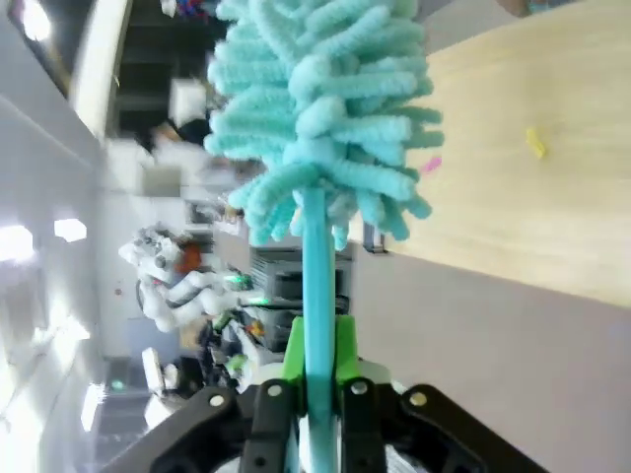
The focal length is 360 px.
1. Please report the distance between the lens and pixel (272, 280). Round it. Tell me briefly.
225 centimeters, roughly.
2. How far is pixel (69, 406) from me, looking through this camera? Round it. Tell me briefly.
Around 334 centimeters.
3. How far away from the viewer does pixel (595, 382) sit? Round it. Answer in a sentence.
The depth is 41 centimeters.
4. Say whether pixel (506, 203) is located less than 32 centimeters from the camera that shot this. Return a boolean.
True
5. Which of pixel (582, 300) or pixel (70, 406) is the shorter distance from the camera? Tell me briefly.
Going with pixel (582, 300).
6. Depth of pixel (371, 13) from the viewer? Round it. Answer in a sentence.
It's roughly 9 centimeters from the lens.
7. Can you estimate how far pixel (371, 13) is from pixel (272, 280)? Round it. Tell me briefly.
Around 220 centimeters.
